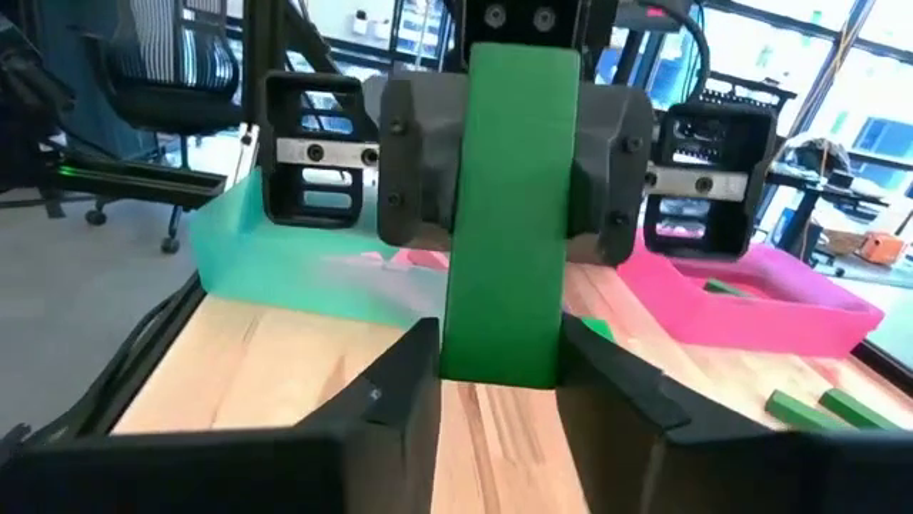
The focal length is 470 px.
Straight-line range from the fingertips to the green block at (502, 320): 1.0 cm.
